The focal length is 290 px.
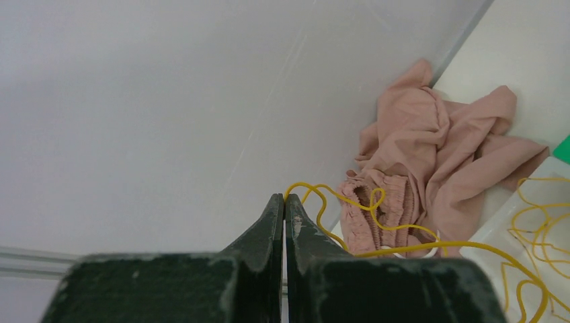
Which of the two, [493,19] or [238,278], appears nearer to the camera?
[238,278]

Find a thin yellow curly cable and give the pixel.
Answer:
[430,244]

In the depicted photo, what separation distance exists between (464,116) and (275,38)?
270 millimetres

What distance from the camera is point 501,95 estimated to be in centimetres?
33.6

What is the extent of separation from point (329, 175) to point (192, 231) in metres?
0.275

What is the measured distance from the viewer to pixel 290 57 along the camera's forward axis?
42.3 cm

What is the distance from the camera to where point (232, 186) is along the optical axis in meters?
0.509

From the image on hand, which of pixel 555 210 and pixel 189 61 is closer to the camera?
pixel 555 210

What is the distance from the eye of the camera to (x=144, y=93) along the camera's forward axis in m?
0.395

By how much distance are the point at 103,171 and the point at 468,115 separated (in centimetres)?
51.3

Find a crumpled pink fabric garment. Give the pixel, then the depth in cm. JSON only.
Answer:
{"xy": [437, 162], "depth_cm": 39.6}

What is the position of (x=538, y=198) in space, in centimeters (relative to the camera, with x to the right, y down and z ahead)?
(23.1, 3.3, 26.7)

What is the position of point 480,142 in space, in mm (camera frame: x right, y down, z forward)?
(237, -24, 356)

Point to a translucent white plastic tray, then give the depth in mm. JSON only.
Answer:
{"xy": [500, 217], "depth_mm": 273}

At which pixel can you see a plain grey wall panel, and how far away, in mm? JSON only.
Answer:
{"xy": [168, 101], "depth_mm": 409}

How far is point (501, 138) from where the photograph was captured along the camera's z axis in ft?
1.097

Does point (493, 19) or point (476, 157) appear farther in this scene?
point (493, 19)

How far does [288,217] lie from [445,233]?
299mm

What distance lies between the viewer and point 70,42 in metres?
0.344

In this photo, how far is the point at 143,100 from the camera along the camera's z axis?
15.74 inches

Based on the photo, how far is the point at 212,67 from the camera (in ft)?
1.315
